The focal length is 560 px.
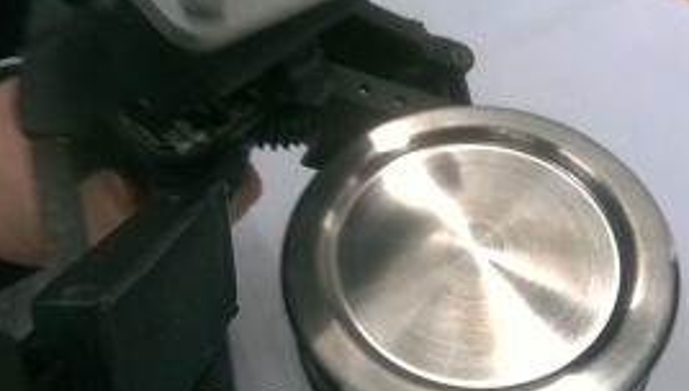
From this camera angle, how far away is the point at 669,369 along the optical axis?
23.3 centimetres

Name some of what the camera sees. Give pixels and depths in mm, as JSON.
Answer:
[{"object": "lid", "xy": [476, 279], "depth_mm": 104}]

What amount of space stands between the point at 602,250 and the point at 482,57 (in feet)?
1.02

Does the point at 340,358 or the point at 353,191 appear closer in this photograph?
the point at 340,358

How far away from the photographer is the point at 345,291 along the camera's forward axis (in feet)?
0.35

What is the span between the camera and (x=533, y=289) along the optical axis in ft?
0.34

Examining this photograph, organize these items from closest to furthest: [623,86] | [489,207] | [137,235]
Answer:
[137,235] → [489,207] → [623,86]

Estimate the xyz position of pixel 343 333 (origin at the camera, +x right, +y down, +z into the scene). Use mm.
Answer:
(0, 24, 101)

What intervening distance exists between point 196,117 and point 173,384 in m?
0.06

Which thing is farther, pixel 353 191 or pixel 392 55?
pixel 392 55

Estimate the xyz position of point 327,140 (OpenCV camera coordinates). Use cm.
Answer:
(-0.4, -1.5, 14.8)

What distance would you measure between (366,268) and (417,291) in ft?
0.04

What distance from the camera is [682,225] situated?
280 mm

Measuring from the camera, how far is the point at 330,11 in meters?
0.10

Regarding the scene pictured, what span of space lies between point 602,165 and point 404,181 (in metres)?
0.04

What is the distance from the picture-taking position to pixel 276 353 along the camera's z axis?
0.26m

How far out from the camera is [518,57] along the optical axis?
1.278 ft

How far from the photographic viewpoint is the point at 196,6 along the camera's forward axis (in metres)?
0.07
